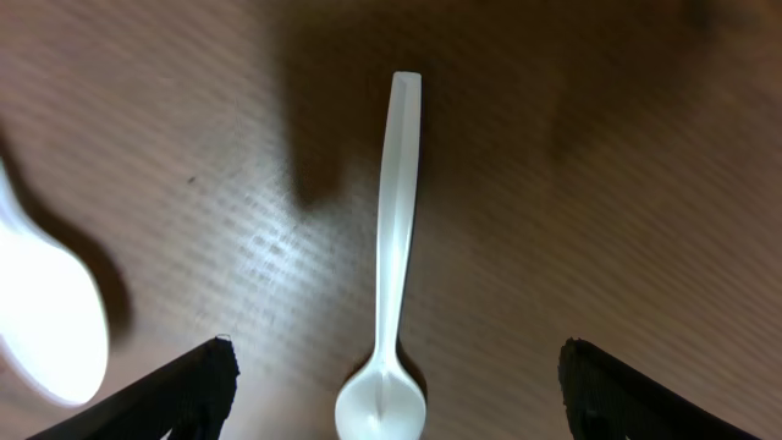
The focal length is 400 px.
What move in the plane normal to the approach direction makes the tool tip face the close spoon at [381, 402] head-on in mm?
Left 4 millimeters; down 63 millimeters.
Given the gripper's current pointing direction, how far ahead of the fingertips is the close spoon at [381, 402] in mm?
40 millimeters.
